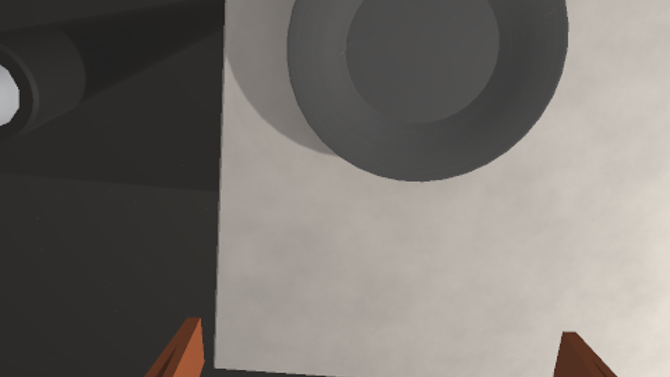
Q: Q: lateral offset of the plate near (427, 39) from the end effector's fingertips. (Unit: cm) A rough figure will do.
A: About 6 centimetres right.
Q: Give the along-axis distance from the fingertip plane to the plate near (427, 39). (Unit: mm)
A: The plate near (427, 39): 296 millimetres.
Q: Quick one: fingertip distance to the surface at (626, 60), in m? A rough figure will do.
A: About 0.39 metres from the surface at (626, 60).
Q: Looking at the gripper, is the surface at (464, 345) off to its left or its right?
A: The answer is right.
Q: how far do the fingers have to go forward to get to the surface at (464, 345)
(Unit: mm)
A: Roughly 303 millimetres.
